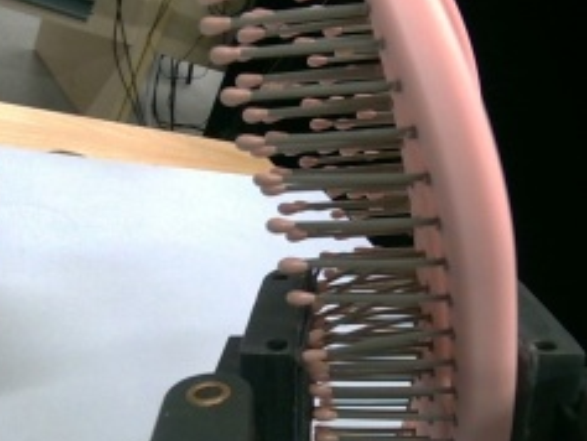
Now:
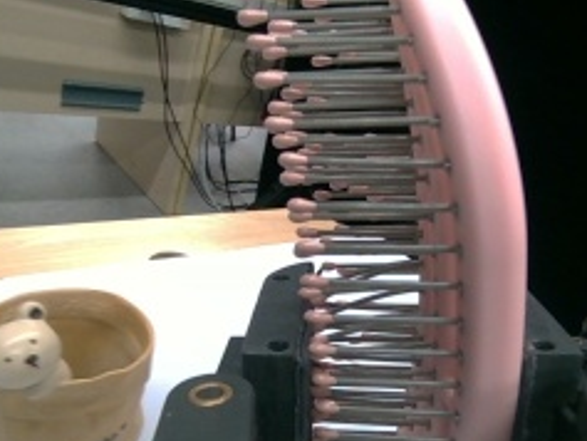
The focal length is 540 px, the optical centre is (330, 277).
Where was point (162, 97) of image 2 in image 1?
[114, 12]
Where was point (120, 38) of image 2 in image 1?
out of view
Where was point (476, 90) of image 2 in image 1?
moved
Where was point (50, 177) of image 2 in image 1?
out of view
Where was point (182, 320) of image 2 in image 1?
[64, 225]
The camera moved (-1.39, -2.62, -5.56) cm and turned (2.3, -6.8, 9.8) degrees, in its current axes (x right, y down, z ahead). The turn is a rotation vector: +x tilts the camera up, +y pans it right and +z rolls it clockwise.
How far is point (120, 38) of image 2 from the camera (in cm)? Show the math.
Match in image 1: out of view, so can't triangulate
Estimated depth: about 135.4 cm
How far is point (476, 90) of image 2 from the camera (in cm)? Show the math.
Match in image 1: it moved, so can't triangulate
Estimated depth: about 7.0 cm
